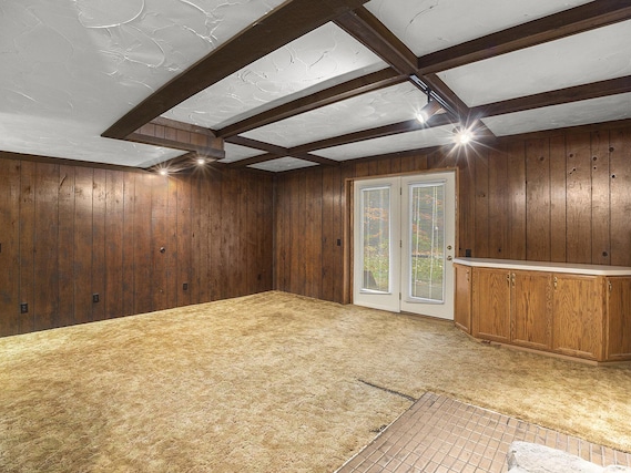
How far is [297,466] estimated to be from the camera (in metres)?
1.79

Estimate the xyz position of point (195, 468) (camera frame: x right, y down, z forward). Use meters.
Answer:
(-0.65, 1.26, 1.77)

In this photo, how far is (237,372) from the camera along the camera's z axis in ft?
9.64

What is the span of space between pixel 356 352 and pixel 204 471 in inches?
78.3

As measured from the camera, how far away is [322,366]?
3.11 meters

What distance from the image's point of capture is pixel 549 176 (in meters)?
3.85

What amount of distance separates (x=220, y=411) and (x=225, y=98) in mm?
2380

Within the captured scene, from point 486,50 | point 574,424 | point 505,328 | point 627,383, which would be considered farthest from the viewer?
point 505,328

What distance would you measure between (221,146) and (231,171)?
97.4 inches

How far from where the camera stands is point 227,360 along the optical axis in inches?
126

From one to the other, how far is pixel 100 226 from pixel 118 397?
9.90 ft

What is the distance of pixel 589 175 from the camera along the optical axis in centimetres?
362

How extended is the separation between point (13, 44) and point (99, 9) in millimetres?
668

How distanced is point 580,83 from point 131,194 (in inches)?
213

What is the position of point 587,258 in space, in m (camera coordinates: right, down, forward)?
(2.93, 0.24, 3.64)

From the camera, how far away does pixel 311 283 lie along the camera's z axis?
20.1 feet

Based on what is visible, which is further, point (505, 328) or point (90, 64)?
point (505, 328)

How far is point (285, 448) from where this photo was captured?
194 cm

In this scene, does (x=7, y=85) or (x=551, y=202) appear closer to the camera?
(x=7, y=85)

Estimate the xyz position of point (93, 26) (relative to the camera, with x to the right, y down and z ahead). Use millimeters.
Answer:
(-1080, -1024, 1568)

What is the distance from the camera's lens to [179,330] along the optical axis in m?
4.13

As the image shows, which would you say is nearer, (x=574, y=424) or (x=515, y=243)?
(x=574, y=424)

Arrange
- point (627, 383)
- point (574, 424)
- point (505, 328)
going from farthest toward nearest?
point (505, 328) > point (627, 383) > point (574, 424)
